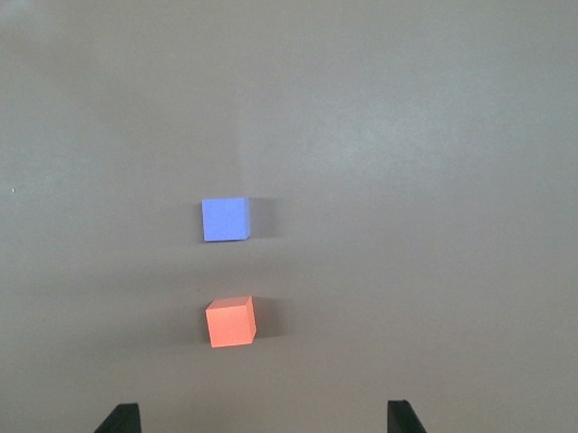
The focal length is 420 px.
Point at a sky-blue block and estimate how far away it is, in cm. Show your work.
Position in the image: (226, 216)
Edges: (203, 220), (249, 218)
Apparent size = sqrt((249 - 203)^2 + (220 - 218)^2) = 46 px
True size ≈ 6.6 cm
Distance = focal length * true size / apparent size = 420 * 6.6 / 46 = 60.3 cm
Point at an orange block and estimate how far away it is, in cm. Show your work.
Position in the image: (230, 314)
Edges: (207, 325), (254, 319)
Apparent size = sqrt((254 - 207)^2 + (325 - 319)^2) = 47 px
True size ≈ 7.1 cm
Distance = focal length * true size / apparent size = 420 * 7.1 / 47 = 63.4 cm
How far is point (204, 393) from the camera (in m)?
0.713
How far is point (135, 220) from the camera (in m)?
0.667
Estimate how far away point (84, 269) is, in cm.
68.3
